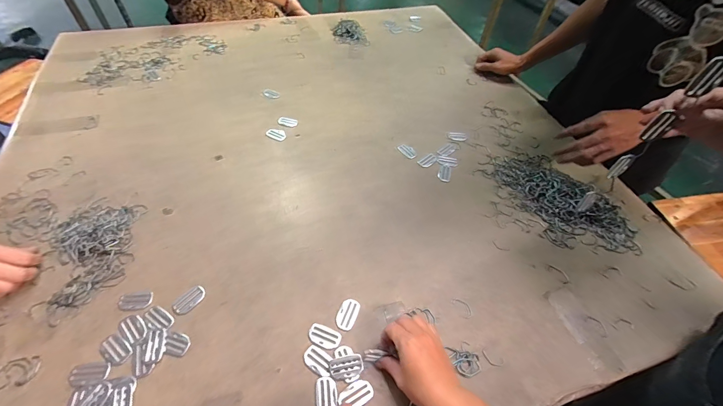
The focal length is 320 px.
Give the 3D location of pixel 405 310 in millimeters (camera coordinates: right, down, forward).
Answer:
(68, 166, 496)

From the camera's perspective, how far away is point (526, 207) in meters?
0.629

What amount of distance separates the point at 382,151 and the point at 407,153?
5.4 cm

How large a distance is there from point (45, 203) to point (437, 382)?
0.717m

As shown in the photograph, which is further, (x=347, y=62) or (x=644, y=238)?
(x=347, y=62)

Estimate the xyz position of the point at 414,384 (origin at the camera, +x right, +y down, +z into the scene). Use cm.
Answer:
(6.0, 20.9, 37.1)

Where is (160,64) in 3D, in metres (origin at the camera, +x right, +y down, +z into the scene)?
(-0.545, -0.376, 0.876)

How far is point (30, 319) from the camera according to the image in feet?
1.508

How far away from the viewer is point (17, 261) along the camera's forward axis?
18.36 inches

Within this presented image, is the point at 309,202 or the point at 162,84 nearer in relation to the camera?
the point at 309,202

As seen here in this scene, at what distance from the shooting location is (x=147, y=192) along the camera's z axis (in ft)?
2.000

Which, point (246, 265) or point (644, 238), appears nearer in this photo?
point (246, 265)

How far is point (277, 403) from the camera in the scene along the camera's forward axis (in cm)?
41.3

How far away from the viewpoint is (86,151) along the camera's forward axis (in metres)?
0.671

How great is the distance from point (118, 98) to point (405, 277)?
80.2cm

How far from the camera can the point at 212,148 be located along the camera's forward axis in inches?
27.16

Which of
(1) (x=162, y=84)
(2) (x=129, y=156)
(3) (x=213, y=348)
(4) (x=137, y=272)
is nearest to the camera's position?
(3) (x=213, y=348)

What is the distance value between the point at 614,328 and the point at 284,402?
1.636 ft

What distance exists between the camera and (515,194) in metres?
0.646

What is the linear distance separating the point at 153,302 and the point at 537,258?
621mm

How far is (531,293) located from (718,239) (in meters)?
0.777

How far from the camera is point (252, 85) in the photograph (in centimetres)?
84.3

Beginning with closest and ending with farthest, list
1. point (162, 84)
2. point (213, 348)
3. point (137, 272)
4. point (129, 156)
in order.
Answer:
point (213, 348)
point (137, 272)
point (129, 156)
point (162, 84)
